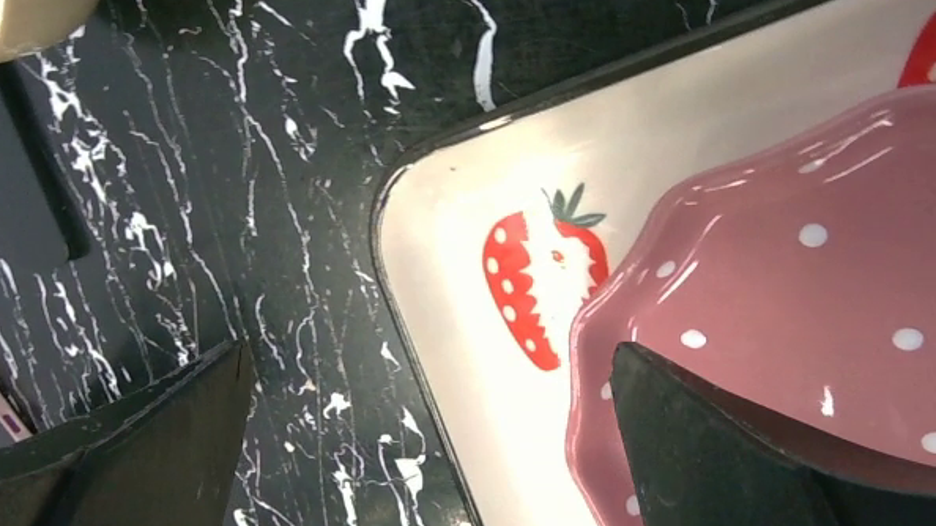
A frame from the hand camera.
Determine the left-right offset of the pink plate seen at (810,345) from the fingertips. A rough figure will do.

Right 4 inches.

